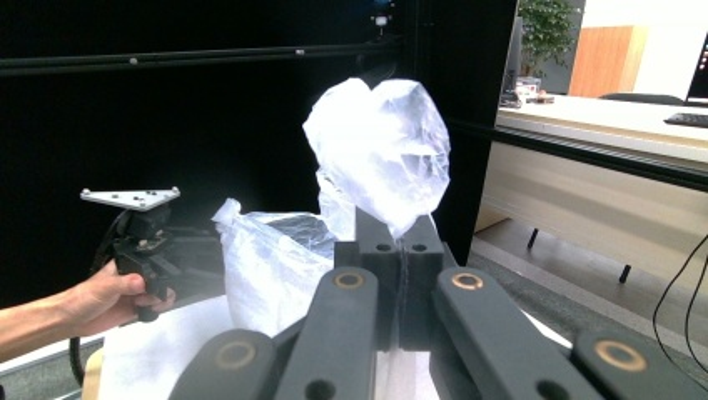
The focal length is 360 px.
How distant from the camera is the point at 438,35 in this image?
1334 millimetres

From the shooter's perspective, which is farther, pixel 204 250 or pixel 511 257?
pixel 511 257

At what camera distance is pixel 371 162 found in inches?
4.05

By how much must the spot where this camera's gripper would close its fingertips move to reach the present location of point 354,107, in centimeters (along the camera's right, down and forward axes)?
(-0.8, -3.6, 0.2)

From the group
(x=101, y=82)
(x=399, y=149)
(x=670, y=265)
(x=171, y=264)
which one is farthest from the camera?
(x=670, y=265)

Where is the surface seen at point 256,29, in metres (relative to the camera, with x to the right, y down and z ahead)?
(-0.329, -0.579, 1.226)

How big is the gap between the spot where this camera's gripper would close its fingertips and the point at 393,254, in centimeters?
3.1

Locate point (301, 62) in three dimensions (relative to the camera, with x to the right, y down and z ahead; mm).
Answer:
(-192, -506, 1335)

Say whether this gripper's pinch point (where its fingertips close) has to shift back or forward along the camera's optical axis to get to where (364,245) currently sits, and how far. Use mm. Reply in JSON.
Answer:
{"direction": "back", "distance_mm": 29}

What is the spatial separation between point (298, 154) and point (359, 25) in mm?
565

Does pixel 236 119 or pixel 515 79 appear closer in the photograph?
pixel 236 119

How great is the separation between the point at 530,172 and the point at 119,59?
1.567 metres

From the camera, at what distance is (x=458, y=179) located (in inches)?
57.36

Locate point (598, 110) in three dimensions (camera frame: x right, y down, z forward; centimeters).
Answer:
(102.3, -37.1, 150.3)

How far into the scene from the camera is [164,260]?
414 millimetres

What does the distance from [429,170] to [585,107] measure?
1846 millimetres

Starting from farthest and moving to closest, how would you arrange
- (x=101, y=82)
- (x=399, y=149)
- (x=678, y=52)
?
(x=678, y=52) > (x=101, y=82) > (x=399, y=149)

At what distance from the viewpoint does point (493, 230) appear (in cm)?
209.3

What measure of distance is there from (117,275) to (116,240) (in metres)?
0.039

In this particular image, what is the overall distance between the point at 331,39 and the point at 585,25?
3338 millimetres

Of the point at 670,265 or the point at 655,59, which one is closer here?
the point at 670,265

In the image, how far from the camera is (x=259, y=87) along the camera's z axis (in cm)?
127.6

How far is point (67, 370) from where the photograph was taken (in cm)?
129.0

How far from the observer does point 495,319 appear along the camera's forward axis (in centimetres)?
6.0

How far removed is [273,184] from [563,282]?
135.4cm

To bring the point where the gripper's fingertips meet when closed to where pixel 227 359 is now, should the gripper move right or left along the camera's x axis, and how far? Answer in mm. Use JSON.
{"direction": "left", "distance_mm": 27}

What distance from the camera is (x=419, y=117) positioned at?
0.108 metres
